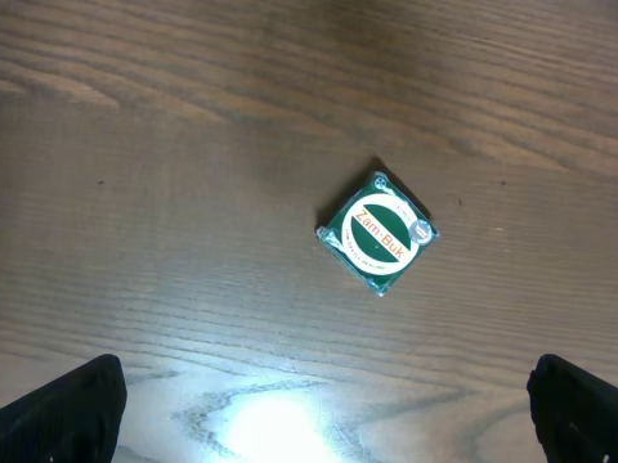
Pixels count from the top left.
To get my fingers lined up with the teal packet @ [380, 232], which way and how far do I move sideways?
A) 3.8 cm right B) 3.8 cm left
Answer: A) 3.8 cm right
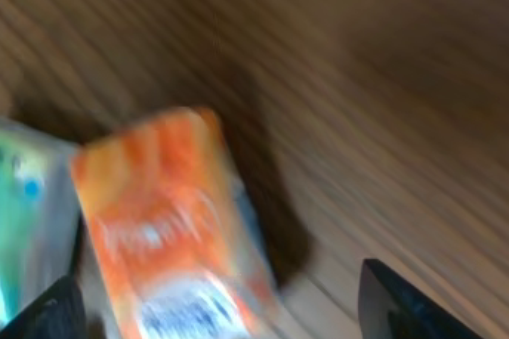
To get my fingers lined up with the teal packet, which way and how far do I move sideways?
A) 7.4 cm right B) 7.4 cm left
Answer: B) 7.4 cm left
